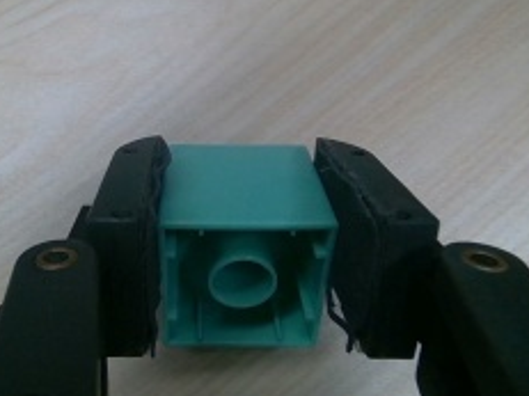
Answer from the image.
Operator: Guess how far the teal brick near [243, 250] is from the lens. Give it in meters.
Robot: about 0.079 meters
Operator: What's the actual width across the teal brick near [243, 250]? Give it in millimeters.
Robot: about 28 millimeters
